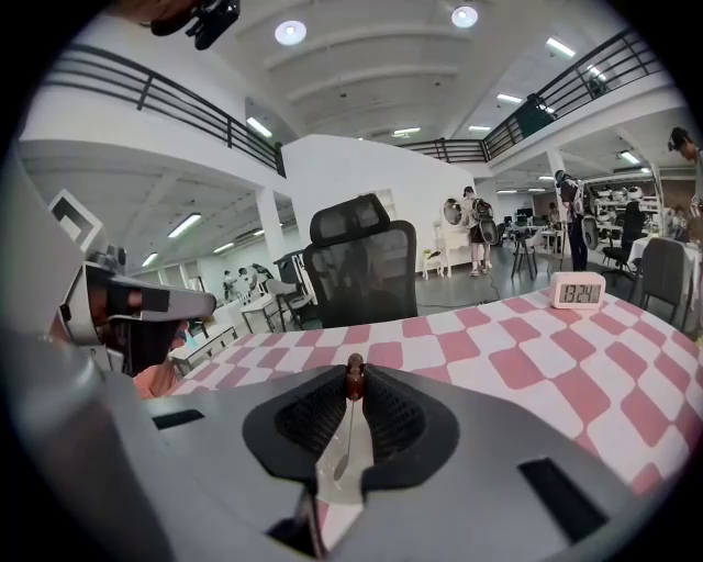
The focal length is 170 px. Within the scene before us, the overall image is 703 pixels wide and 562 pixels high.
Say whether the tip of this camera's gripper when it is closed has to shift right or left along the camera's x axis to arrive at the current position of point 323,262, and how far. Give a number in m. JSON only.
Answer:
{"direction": "left", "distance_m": 0.140}

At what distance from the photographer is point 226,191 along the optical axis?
2.649 meters

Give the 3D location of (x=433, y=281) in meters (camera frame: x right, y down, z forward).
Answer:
(1.570, -0.012, 3.131)

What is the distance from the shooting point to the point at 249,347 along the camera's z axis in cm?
47.3

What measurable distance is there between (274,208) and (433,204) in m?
3.271

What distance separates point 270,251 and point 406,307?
2.933 m

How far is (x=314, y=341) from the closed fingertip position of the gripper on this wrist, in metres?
0.365

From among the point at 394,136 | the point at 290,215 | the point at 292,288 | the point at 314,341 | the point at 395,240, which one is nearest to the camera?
the point at 314,341

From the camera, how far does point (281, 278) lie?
8.273 feet

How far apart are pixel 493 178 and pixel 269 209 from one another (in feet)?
25.156

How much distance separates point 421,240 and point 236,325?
5.656 m

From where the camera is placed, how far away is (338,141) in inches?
120.41

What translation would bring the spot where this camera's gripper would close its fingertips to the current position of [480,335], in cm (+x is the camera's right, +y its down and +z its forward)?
(27.5, 6.0, 18.9)

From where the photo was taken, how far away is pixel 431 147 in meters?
4.244

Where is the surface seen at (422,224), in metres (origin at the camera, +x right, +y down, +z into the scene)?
(1.447, -1.232, 3.299)

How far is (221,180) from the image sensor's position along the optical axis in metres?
1.851

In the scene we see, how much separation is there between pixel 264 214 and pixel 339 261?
2.851 meters

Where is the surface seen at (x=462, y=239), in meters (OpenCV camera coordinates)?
(2.211, -0.864, 2.989)

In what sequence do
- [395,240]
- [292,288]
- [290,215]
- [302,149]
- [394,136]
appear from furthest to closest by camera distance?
[394,136] → [290,215] → [302,149] → [292,288] → [395,240]

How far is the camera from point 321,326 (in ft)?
7.920

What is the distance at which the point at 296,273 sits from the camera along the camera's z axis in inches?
97.98

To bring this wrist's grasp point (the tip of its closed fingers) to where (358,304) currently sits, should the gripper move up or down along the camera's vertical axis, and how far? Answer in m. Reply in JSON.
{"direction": "down", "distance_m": 0.049}

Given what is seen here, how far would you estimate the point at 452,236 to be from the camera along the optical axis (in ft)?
9.913

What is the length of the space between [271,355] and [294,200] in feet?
13.188

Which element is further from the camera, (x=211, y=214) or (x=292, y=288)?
(x=211, y=214)

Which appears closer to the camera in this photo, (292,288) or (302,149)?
(292,288)

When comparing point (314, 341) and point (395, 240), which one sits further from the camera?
point (395, 240)
